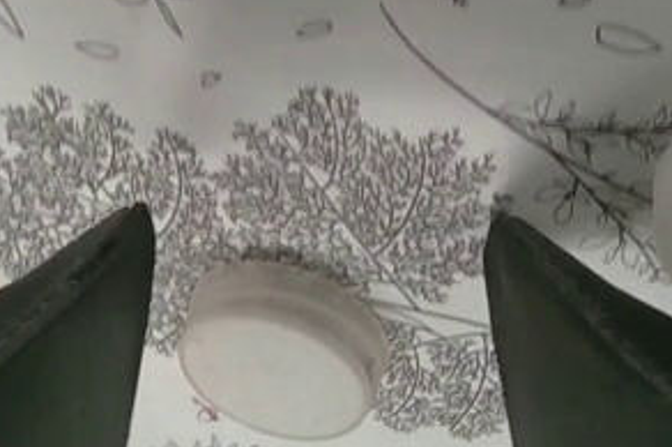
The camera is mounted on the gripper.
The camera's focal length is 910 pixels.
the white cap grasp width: 40 mm
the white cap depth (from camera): 166 mm
